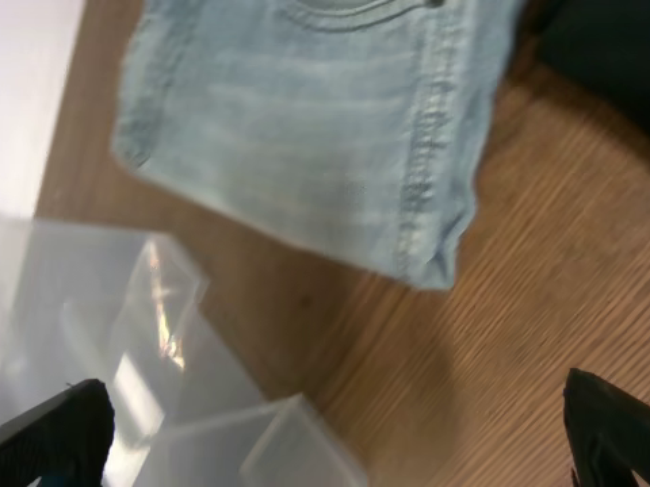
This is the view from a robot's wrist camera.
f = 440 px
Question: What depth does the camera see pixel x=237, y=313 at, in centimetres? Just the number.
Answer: 29.1

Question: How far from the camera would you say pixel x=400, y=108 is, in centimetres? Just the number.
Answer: 17.7

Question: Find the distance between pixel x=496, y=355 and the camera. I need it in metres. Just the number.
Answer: 0.192

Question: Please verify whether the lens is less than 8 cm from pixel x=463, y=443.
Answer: No.

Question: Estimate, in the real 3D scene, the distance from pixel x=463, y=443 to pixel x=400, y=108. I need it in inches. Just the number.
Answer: 6.0

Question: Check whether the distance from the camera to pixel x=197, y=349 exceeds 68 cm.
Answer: No.

